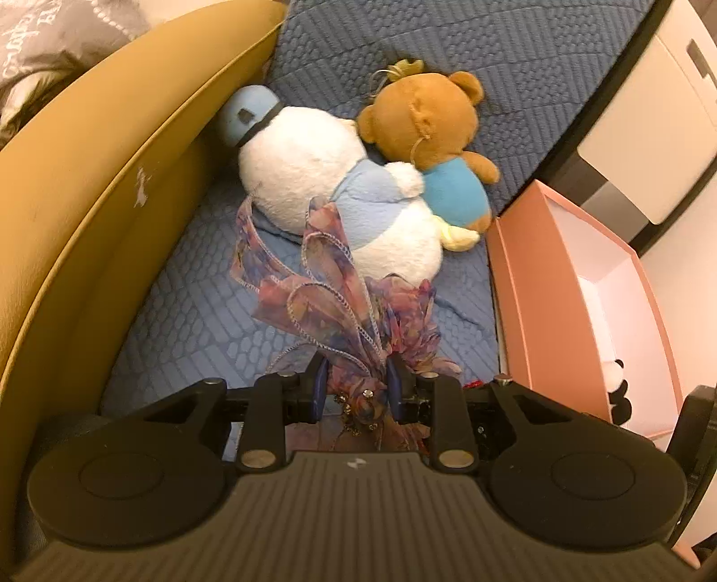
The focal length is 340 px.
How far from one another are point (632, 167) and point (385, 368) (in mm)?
515

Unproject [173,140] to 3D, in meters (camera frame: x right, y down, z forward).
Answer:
(-0.127, -0.097, 0.190)

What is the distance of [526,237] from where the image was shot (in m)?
0.390

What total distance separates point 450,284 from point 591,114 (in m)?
0.310

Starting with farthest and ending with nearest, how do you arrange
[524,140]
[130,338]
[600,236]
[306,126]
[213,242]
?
1. [600,236]
2. [524,140]
3. [213,242]
4. [306,126]
5. [130,338]

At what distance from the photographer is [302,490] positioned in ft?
0.167

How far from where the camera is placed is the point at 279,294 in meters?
0.150

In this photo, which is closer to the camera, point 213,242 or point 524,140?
point 213,242

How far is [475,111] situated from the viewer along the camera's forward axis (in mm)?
349

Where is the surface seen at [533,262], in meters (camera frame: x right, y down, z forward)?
(0.214, -0.023, 0.366)

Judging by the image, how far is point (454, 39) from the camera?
11.21 inches

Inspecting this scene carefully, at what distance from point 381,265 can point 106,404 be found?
0.258m

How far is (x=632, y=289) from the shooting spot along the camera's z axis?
17.90 inches

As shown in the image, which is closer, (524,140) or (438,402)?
(438,402)

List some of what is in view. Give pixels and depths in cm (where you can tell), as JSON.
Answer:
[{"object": "pink box", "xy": [538, 287], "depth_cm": 34.8}, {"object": "blue cushion", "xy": [179, 314], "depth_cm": 25.8}, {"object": "purple ribbon bow", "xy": [332, 287]}]

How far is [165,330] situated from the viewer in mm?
246

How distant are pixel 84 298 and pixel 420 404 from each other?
0.590 ft

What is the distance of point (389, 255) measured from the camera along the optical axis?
0.900ft
